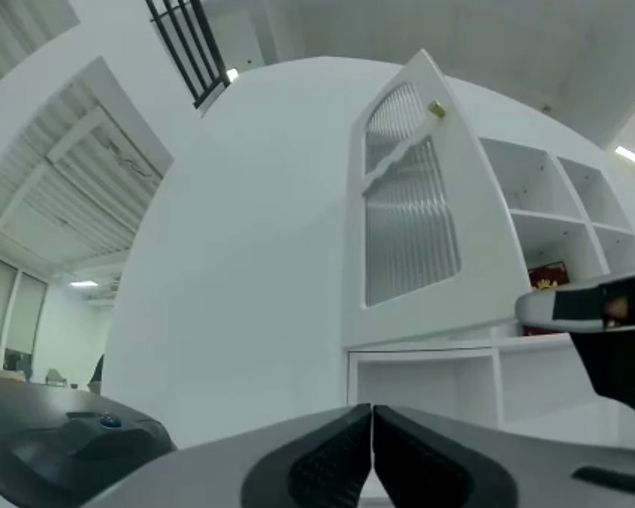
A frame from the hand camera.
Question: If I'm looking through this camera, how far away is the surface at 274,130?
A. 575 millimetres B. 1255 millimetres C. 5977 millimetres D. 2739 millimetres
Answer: B. 1255 millimetres

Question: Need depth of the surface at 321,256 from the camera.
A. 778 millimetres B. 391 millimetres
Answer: A. 778 millimetres

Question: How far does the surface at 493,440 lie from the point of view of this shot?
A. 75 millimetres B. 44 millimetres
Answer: B. 44 millimetres

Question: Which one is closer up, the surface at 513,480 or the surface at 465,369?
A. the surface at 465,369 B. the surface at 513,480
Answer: B. the surface at 513,480

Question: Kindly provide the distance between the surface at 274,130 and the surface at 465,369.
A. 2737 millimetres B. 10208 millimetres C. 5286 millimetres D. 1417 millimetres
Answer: D. 1417 millimetres

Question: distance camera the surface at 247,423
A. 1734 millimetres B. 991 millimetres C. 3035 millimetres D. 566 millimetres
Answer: D. 566 millimetres

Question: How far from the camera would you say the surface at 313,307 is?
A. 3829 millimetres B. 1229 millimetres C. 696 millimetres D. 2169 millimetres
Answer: C. 696 millimetres

